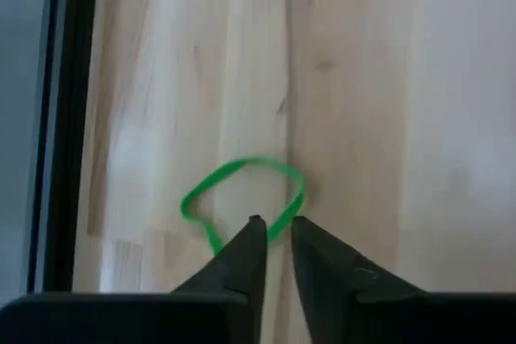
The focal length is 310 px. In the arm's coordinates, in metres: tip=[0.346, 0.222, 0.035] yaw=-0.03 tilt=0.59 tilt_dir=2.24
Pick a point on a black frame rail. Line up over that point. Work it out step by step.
Black frame rail: at (62, 143)
Spot straight below the gripper: (305, 223)
Error right in the image ≈ -0.140 m
Error up in the image ≈ 0.045 m
Image right, in the arm's axes = (cos(yaw), sin(yaw)) = (cos(-0.03), sin(-0.03)) = (1.000, -0.030)
Image up, in the arm's axes = (-sin(yaw), cos(yaw)) = (0.030, 1.000)
Move = error right × image right + error up × image up = -0.140 × (1.000, -0.030) + 0.045 × (0.030, 1.000) = (-0.139, 0.049) m
Goal = tip + move = (0.346, 0.222) + (-0.139, 0.049) = (0.207, 0.271) m
Distance to move = √((-0.139)² + 0.049²) = 0.147 m
Lined up before the move (within 0.02 m)? 0.147 ≥ 0.02, so no
